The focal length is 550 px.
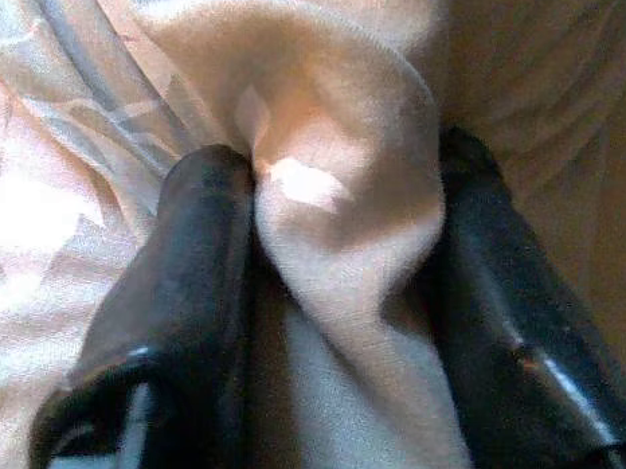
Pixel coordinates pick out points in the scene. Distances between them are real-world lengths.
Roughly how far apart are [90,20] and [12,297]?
0.148ft

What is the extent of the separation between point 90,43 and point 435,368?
0.233 feet

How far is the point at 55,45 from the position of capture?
8.5 centimetres

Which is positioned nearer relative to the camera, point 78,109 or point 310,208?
point 310,208

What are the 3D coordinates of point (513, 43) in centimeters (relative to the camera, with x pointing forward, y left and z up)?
(8.0, -3.0, 2.9)

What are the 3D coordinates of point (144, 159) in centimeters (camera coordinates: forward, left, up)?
(8.7, 2.7, 1.2)

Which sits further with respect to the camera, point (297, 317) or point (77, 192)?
point (77, 192)

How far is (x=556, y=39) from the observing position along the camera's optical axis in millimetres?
82

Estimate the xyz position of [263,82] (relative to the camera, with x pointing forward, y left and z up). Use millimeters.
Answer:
(67, 6, 19)

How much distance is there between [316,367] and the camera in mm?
64

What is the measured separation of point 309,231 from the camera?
65 mm

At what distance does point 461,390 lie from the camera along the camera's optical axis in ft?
0.202

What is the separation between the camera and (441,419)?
0.061 m

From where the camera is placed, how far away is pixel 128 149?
0.087 metres

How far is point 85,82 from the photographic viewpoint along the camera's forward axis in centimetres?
8.6

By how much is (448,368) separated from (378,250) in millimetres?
16

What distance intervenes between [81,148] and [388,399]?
0.062m

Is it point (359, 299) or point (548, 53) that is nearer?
point (359, 299)

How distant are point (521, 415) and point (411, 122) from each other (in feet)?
0.110

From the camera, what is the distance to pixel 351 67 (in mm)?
60
